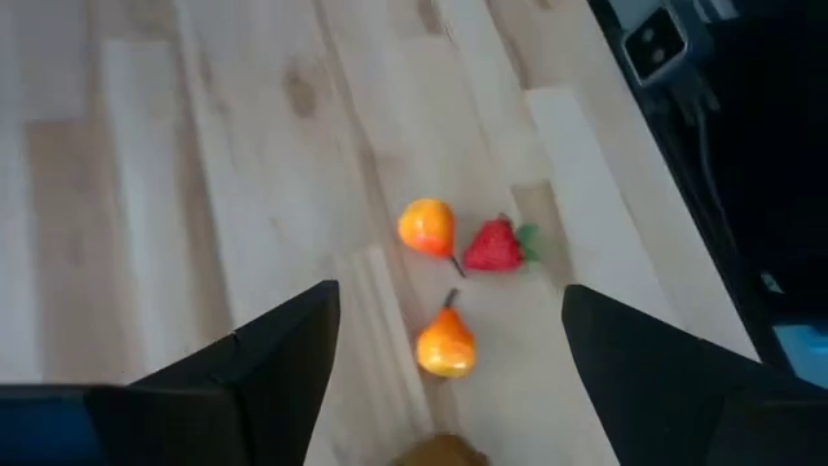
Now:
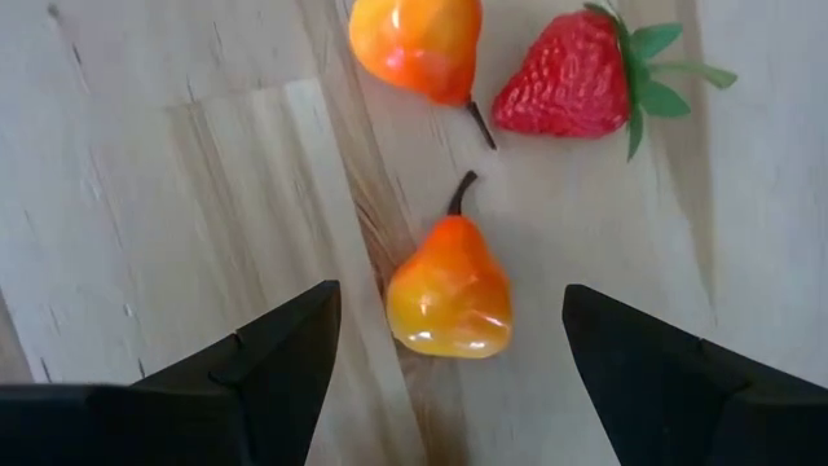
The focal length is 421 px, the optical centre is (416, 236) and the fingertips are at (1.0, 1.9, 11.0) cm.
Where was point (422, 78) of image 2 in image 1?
[431, 247]
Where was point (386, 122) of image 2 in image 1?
[413, 266]
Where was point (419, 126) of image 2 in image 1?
[429, 268]
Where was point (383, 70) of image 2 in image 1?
[413, 243]
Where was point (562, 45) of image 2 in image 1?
[488, 233]
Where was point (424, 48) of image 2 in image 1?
[431, 235]
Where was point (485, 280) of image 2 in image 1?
[462, 334]
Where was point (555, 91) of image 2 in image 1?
[487, 251]
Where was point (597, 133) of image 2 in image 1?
[508, 269]
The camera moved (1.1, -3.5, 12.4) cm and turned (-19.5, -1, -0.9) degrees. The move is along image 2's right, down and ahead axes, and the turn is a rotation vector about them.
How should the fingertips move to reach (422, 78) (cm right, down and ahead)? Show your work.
In image 1: (431, 247)
Lens distortion: small, but the point shifts too little to triangulate reliably
Estimated depth ≈ 9.8 cm
Right of the camera = (x - centre x) · depth / focal length = (422 - 416) · 9.8 / 421 = 0.1 cm
Down from the camera = (y - centre y) · depth / focal length = (78 - 236) · 9.8 / 421 = -3.7 cm
From the fingertips = (right, down, depth) - fingertips = (0.1, -3.7, 9.8) - (1.0, 1.9, 11.0) = (-0.9, -5.6, -1.2) cm
Between the fingers? no
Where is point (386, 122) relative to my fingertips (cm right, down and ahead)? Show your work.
In image 1: (413, 266)
Lens distortion: small
Without the rotation = (413, 266) rotated by (19.5, 1, 0.9) degrees = (421, 120)
Shift in x = 421 - 386 = 35 px
Pixels from centre = 421 - 416 = 5 px
Depth = (focal length · move right - pixels from centre · move ahead) / shift = (421 · 1.1 - 5 · 12.4) / 35 = (463.1 - 62) / 35 = 401.1 / 35 = 11.5 cm
Right of the camera = (x - centre x) · depth / focal length = (386 - 416) · 11.5 / 421 = -0.8 cm
Down from the camera = (y - centre y) · depth / focal length = (122 - 236) · 11.5 / 421 = -3.1 cm
From the fingertips = (right, down, depth) - fingertips = (-0.8, -3.1, 11.5) - (1.0, 1.9, 11.0) = (-1.8, -5.0, 0.5) cm
Between the fingers? no
